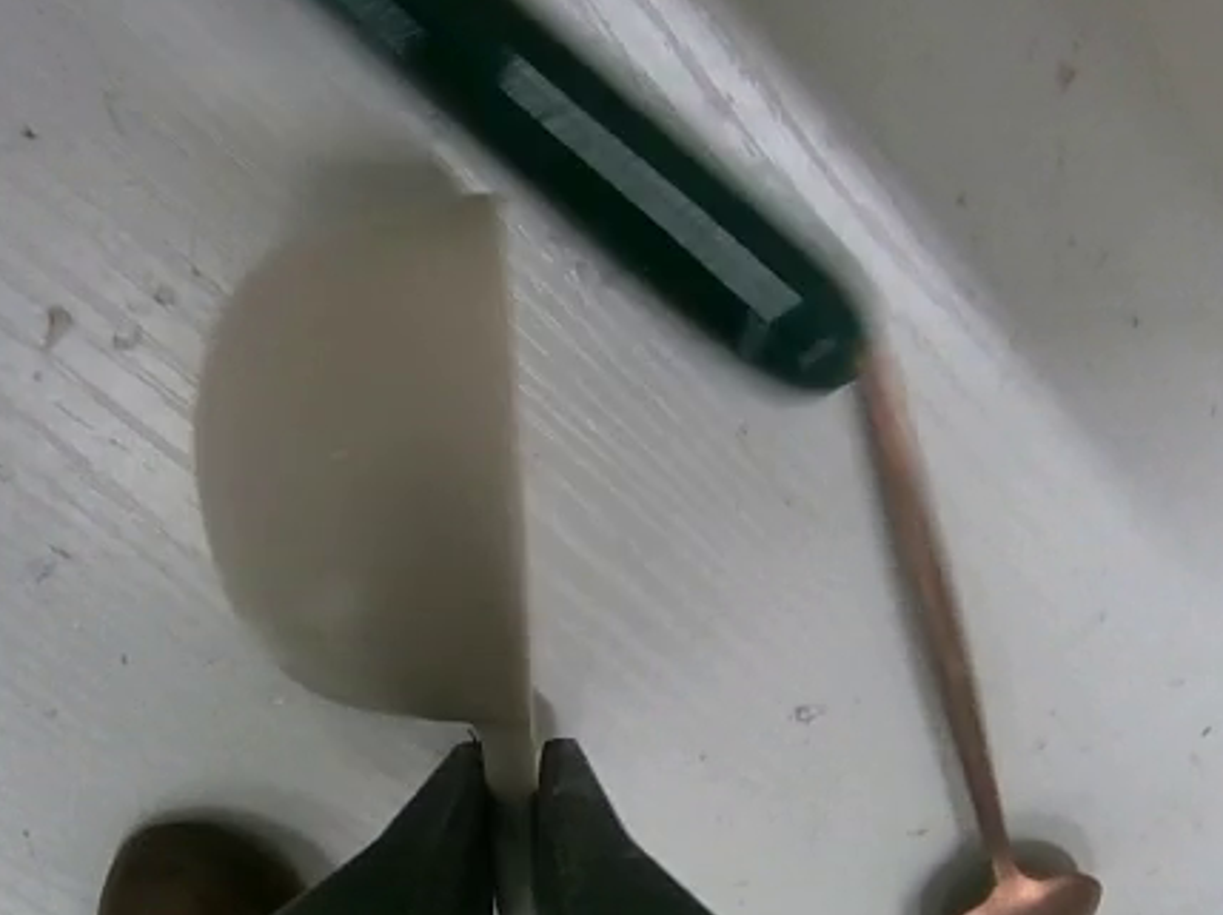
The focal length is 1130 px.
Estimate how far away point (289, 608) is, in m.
0.136
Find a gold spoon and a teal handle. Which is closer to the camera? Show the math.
Gold spoon: pixel (1030, 913), depth ~ 18.2 cm
Teal handle: pixel (671, 220), depth ~ 11.8 cm
Compare the depths: 11.8 < 18.2
Answer: teal handle
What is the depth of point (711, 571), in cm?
14.3
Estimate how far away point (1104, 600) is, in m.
0.154
